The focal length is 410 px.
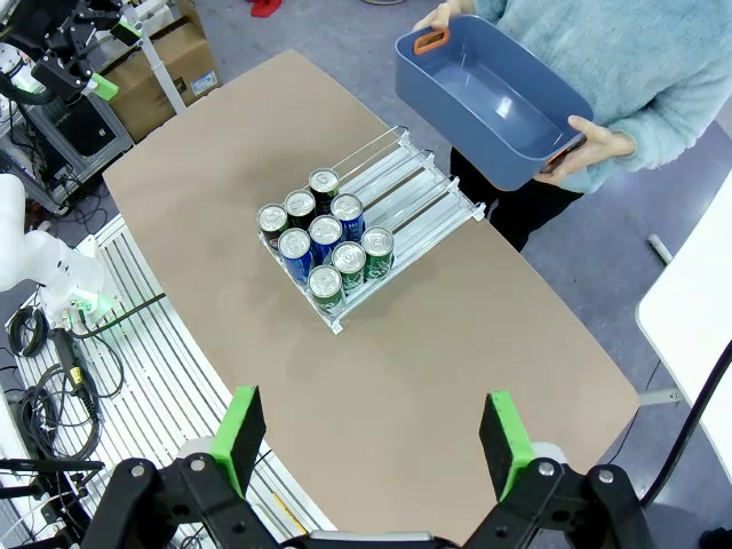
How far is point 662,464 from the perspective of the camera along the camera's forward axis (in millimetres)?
1430

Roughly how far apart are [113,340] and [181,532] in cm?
47.9

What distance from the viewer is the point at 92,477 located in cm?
74.6

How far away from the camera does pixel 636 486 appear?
1.412 meters

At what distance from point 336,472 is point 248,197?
0.566m

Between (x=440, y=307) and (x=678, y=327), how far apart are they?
1.882 ft

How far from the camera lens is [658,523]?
1363 millimetres

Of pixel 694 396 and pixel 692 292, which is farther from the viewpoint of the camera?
pixel 692 292

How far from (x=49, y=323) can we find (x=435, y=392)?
38.36 inches

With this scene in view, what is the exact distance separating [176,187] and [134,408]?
1.692 feet

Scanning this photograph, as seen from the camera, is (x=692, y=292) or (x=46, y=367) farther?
(x=46, y=367)

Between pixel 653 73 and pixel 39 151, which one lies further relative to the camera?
pixel 39 151

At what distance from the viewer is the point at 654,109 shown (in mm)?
526

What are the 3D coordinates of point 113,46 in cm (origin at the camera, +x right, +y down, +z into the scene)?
(-133.5, -127.0, 163.2)

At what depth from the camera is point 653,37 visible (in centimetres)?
40.9

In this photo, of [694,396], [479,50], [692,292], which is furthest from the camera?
[692,292]

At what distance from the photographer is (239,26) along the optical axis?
216.9cm

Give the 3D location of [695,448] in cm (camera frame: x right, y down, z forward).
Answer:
(164.1, 81.2, 143.7)

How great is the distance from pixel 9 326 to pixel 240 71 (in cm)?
181.4

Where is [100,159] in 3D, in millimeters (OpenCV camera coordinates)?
(-1327, -629, 1698)

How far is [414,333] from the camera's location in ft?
2.403

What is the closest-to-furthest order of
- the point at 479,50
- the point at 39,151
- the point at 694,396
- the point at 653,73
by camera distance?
1. the point at 653,73
2. the point at 479,50
3. the point at 694,396
4. the point at 39,151

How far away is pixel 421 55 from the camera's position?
0.597m
